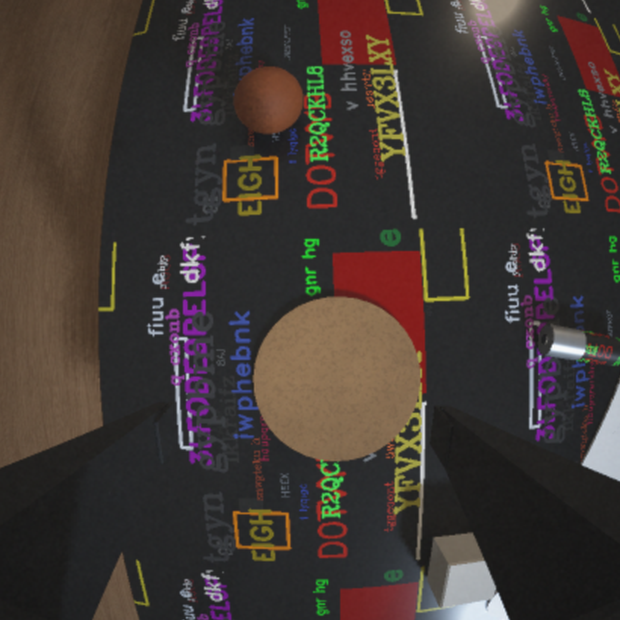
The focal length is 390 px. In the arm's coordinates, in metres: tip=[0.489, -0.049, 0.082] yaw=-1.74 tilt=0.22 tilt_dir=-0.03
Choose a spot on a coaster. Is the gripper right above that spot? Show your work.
Coaster: pixel (336, 378)
Spot straight below the gripper: (310, 381)
Gap right in the image ≈ 0.016 m
Gap up in the image ≈ 0.002 m
Image right, in the arm's axes = (cos(yaw), sin(yaw)) = (cos(-1.74), sin(-1.74)) = (-0.168, -0.986)
Image up, in the arm's axes = (-sin(yaw), cos(yaw)) = (0.986, -0.168)
Move = gap right × image right + gap up × image up = 0.016 × (-0.168, -0.986) + 0.002 × (0.986, -0.168) = (-0.001, -0.016) m
Target = tip + move = (0.489, -0.049) + (-0.001, -0.016) = (0.488, -0.065) m
Length of the move = √((-0.001)² + (-0.016)²) = 0.016 m
Lined up (within 0.02 m)? 0.016 < 0.02, so yes
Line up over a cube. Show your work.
Cube: pixel (458, 572)
Spot straight below the gripper: (310, 381)
Gap right in the image ≈ 0.094 m
Gap up in the image ≈ -0.121 m
Image right, in the arm's axes = (cos(yaw), sin(yaw)) = (cos(-1.74), sin(-1.74)) = (-0.168, -0.986)
Image up, in the arm's axes = (-sin(yaw), cos(yaw)) = (0.986, -0.168)
Move = gap right × image right + gap up × image up = 0.094 × (-0.168, -0.986) + (-0.121) × (0.986, -0.168) = (-0.135, -0.072) m
Target = tip + move = (0.489, -0.049) + (-0.135, -0.072) = (0.354, -0.121) m
Length of the move = √((-0.135)² + (-0.072)²) = 0.153 m
Lined up before moving (within 0.02 m)? 0.153 ≥ 0.02, so no
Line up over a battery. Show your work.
Battery: pixel (581, 345)
Spot straight below the gripper: (310, 381)
Gap right in the image ≈ 0.178 m
Gap up in the image ≈ 0.018 m
Image right, in the arm's axes = (cos(yaw), sin(yaw)) = (cos(-1.74), sin(-1.74)) = (-0.168, -0.986)
Image up, in the arm's axes = (-sin(yaw), cos(yaw)) = (0.986, -0.168)
Move = gap right × image right + gap up × image up = 0.178 × (-0.168, -0.986) + 0.018 × (0.986, -0.168) = (-0.012, -0.179) m
Target = tip + move = (0.489, -0.049) + (-0.012, -0.179) = (0.477, -0.228) m
Length of the move = √((-0.012)² + (-0.179)²) = 0.179 m
Lined up before moving (within 0.02 m)? 0.179 ≥ 0.02, so no
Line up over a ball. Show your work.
Ball: pixel (268, 100)
Spot straight below the gripper: (310, 381)
Gap right in the image ≈ -0.026 m
Gap up in the image ≈ 0.164 m
Image right, in the arm's axes = (cos(yaw), sin(yaw)) = (cos(-1.74), sin(-1.74)) = (-0.168, -0.986)
Image up, in the arm's axes = (-sin(yaw), cos(yaw)) = (0.986, -0.168)
Move = gap right × image right + gap up × image up = -0.026 × (-0.168, -0.986) + 0.164 × (0.986, -0.168) = (0.166, -0.002) m
Target = tip + move = (0.489, -0.049) + (0.166, -0.002) = (0.655, -0.051) m
Length of the move = √(0.166² + (-0.002)²) = 0.166 m
Lined up before moving (within 0.02 m)? 0.166 ≥ 0.02, so no
